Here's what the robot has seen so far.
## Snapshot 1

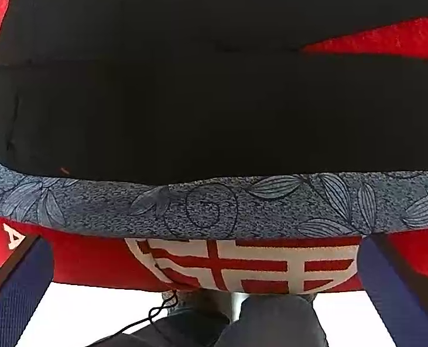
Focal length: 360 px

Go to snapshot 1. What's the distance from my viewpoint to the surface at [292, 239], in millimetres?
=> 328
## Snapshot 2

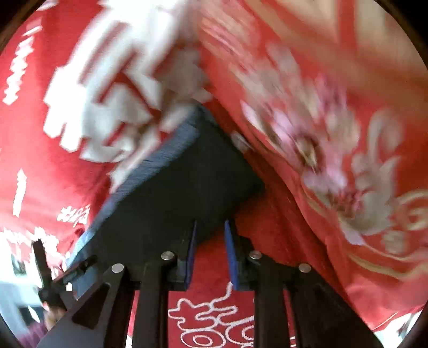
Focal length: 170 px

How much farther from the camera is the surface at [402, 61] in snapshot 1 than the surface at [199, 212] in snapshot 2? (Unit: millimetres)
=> 124
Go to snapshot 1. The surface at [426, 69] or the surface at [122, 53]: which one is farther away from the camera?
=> surface at [122, 53]
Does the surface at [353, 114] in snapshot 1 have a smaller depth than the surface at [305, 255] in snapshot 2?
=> No.
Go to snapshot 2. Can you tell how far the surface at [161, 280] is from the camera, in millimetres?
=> 60
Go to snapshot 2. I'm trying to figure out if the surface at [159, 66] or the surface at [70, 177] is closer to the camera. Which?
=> surface at [159, 66]
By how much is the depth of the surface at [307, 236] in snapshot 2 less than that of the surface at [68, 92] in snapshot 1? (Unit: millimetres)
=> 215
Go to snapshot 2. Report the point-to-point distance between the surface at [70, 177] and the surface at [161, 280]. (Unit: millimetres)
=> 395
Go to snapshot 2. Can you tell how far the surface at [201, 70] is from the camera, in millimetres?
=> 227
